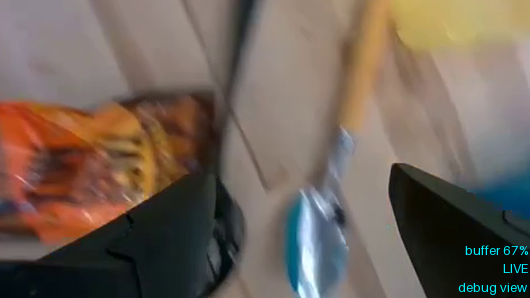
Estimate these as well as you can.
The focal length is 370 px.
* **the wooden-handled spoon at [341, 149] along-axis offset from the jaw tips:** 4 in
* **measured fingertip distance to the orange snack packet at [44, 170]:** 5 in
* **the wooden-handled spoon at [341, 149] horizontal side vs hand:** right
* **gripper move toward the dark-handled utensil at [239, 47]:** 1 in to the left, 1 in up, 4 in forward
